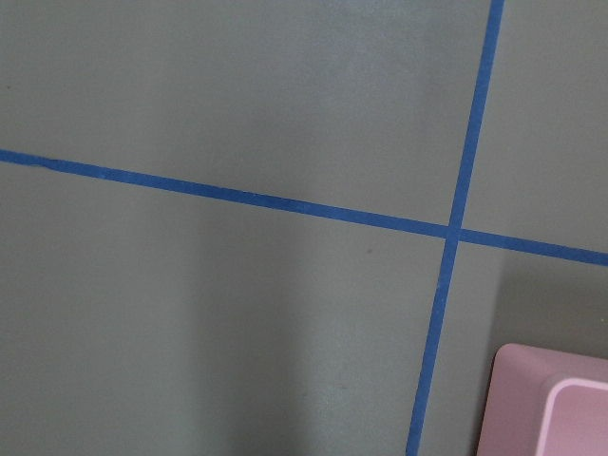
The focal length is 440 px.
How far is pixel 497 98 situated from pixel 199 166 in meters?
0.243

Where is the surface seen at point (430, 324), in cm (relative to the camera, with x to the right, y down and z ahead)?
(10.1, 7.8, 35.2)

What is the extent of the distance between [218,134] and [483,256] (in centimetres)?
23.3

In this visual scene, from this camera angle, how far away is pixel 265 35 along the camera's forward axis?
352mm

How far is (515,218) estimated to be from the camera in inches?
13.60

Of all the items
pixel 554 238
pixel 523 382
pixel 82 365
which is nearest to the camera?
pixel 523 382

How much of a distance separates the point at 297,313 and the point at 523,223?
0.632 ft

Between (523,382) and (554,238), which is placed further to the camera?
(554,238)

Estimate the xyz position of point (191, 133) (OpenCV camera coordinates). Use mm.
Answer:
(-93, -76, 358)

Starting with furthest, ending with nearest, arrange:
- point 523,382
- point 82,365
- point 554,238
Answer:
point 82,365
point 554,238
point 523,382

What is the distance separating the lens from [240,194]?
0.357 metres

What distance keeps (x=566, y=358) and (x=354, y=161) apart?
0.689ft

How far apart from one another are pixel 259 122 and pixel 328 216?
9.4 centimetres

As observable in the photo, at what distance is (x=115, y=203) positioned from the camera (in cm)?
36.3

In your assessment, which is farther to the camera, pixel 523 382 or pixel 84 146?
pixel 84 146

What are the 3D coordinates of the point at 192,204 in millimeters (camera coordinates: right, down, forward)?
(-92, -18, 359)

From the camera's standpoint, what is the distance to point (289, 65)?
1.154 feet

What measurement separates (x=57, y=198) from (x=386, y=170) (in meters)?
0.272

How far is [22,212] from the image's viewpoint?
1.206 feet

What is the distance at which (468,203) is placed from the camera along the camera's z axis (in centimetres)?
34.7

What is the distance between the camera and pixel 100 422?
14.47 inches

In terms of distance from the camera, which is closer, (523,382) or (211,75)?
(523,382)

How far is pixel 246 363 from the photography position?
360 millimetres
